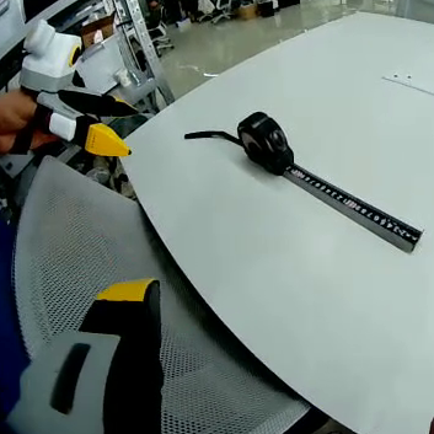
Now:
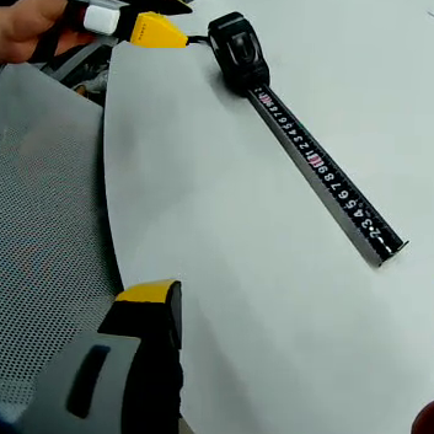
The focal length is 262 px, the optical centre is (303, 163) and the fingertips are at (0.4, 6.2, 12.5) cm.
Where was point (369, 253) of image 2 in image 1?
[403, 244]
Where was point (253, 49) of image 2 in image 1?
[283, 140]
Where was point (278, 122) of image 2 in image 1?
[315, 187]
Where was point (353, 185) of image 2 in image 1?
[380, 211]
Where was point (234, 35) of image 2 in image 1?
[270, 132]
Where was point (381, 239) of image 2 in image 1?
[408, 234]
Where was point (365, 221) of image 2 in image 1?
[395, 228]
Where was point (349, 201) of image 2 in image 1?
[381, 220]
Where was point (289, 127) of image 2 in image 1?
[324, 188]
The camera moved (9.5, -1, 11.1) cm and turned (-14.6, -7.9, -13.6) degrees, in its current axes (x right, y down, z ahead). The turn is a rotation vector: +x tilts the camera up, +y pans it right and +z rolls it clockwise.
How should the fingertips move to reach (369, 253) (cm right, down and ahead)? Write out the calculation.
In image 1: (403, 244)
Lens distortion: too large to triangulate
Depth ≈ 18.8 cm
Right of the camera ≈ 5.0 cm
Down from the camera ≈ 6.9 cm
Offset = (right, down, depth) - fingertips = (5.0, 6.9, 18.8) - (0.4, 6.2, 12.5) = (4.6, 0.7, 6.3) cm
Between the fingers? no
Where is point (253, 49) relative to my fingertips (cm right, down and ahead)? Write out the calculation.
In image 1: (283, 140)
Lens distortion: large, but it has little effect on this depth
Without the rotation = (283, 140) rotated by (14.6, 7.9, 13.6) degrees = (334, 70)
Parallax in x = 334 - 253 = 81 px
Pixels from centre = 334 - 303 = 31 px
Depth = (focal length · move right - pixels from centre · move ahead) / parallax = (262 · 9.5 - 31 · 11.1) / 81 = (2489 - 344.1) / 81 = 2144.9 / 81 = 26.5 cm
Right of the camera ≈ -5.5 cm
Down from the camera ≈ -12.5 cm
Offset = (right, down, depth) - fingertips = (-5.5, -12.5, 26.5) - (0.4, 6.2, 12.5) = (-5.9, -18.7, 14.0) cm
Between the fingers? no
